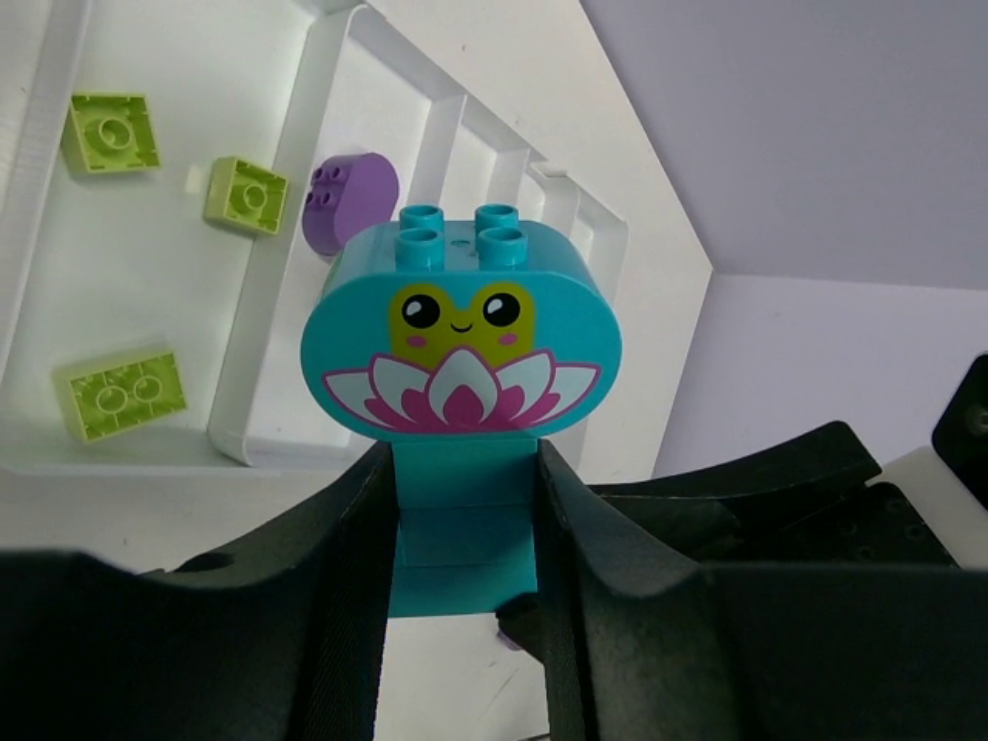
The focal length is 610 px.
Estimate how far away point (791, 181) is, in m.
0.694
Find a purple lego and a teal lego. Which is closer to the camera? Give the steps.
Purple lego: at (351, 196), depth ~ 34.6 cm
Teal lego: at (460, 340), depth ~ 11.1 cm
Compare the depths: 11.1 < 34.6
Closer to the camera: teal lego
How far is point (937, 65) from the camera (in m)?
0.493
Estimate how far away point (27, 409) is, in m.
0.267
